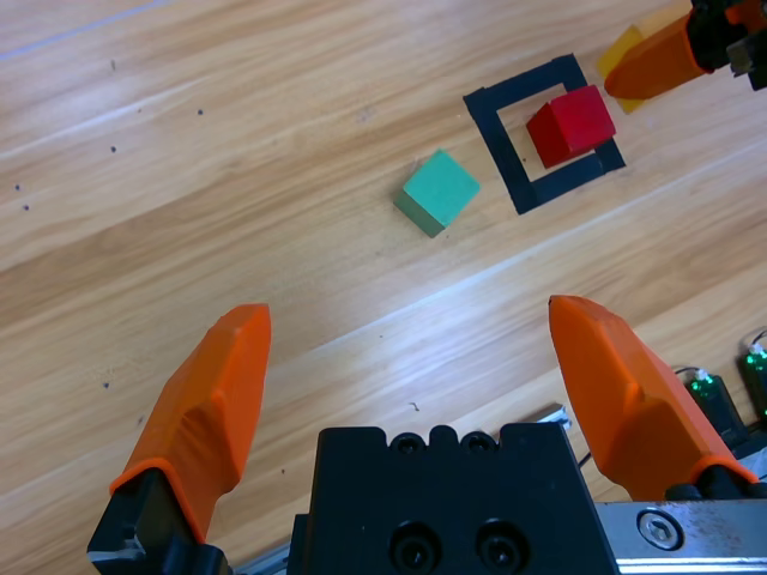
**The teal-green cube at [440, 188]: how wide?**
5.1 cm.

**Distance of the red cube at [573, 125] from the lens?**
33.3 cm.

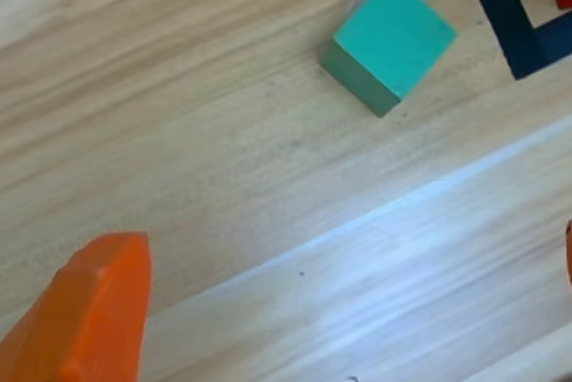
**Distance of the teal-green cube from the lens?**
30.0 cm.

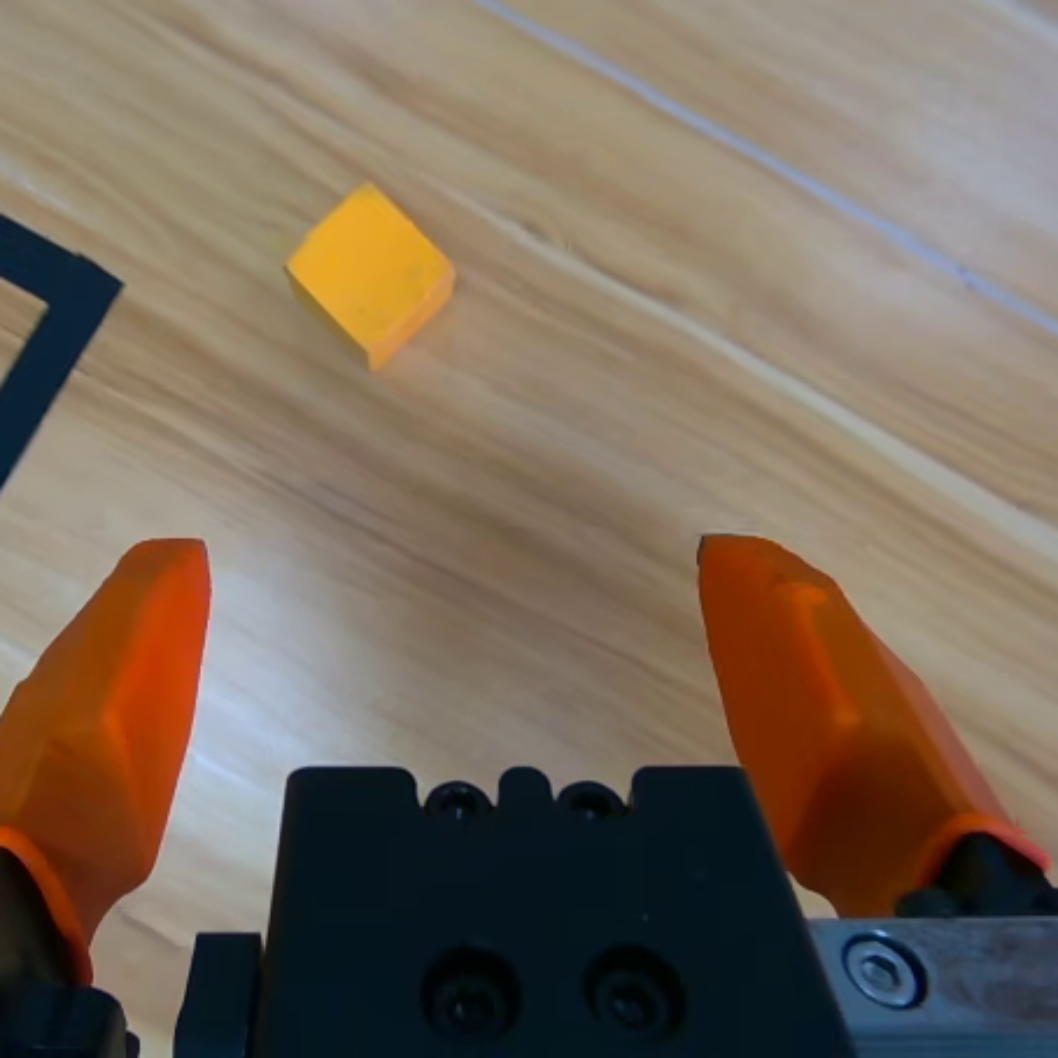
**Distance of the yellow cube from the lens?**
28.4 cm.

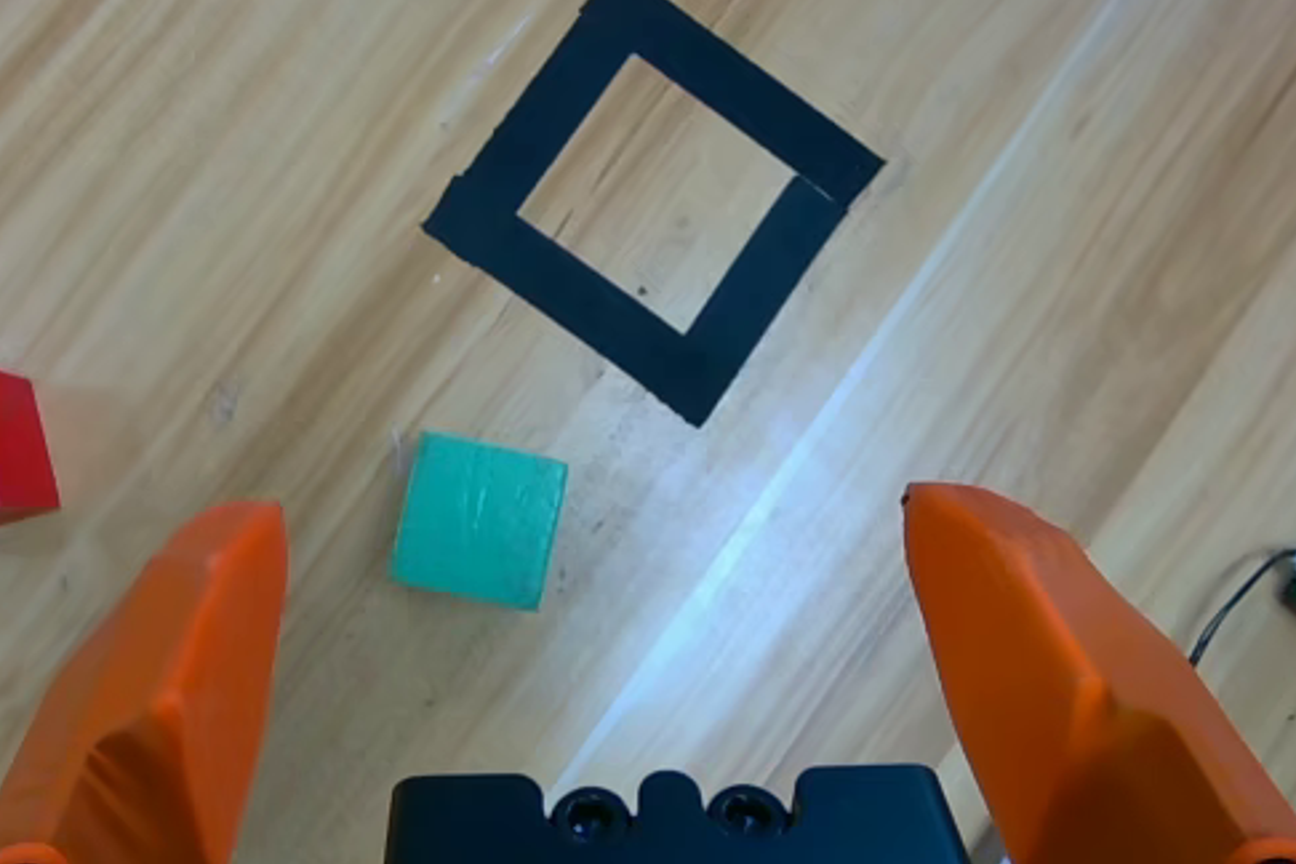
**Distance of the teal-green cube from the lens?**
27.1 cm.

